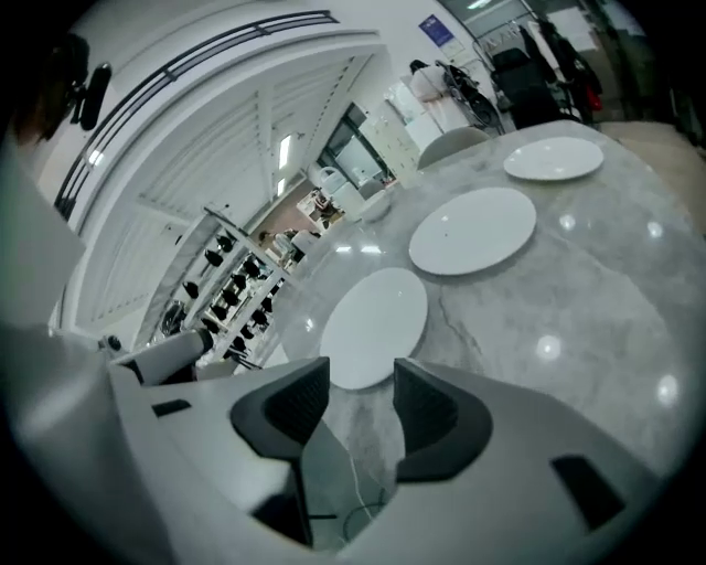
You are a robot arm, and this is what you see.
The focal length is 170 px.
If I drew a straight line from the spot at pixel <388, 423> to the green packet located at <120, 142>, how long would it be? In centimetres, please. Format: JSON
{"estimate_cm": null}
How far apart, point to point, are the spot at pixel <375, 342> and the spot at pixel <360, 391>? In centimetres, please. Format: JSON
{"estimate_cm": 4.8}
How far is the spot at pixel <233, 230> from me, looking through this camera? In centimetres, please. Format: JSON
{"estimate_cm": 111.6}
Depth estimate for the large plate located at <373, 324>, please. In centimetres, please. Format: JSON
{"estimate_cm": 17.3}
